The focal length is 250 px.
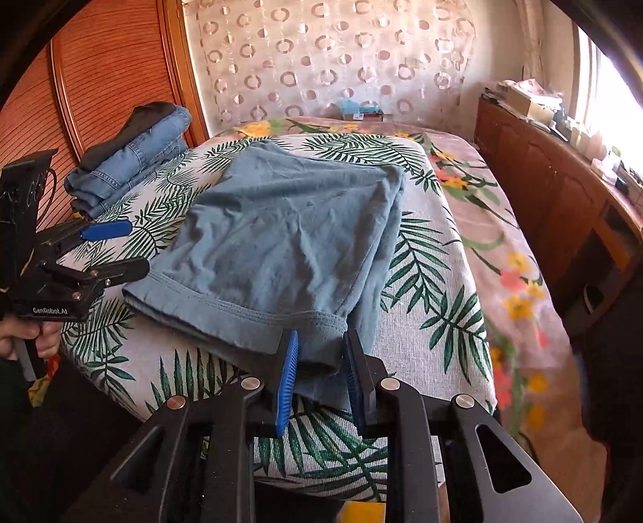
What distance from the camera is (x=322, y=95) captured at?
1636 millimetres

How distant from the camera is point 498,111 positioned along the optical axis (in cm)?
110.8

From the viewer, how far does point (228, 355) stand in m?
0.147

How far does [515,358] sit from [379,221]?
0.428m

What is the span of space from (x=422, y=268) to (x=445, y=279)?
0.82 inches

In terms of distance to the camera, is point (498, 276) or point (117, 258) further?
point (498, 276)

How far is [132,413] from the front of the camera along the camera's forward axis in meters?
0.124

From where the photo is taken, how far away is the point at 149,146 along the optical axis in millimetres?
338

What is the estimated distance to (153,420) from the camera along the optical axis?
0.054 meters

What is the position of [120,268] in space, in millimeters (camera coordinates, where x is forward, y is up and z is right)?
(142, 6, -149)

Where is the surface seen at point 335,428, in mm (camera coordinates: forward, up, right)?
(119, -84, 9)

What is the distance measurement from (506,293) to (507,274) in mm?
64

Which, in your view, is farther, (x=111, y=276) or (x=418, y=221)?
(x=418, y=221)

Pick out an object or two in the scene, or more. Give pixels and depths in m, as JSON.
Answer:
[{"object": "floral blanket", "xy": [502, 262], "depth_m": 0.524}, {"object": "pants", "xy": [281, 233], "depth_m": 0.211}]

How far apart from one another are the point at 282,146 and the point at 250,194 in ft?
0.648

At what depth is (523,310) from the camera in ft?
1.402

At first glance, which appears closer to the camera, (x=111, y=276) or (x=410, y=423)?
(x=410, y=423)

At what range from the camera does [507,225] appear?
0.615 metres
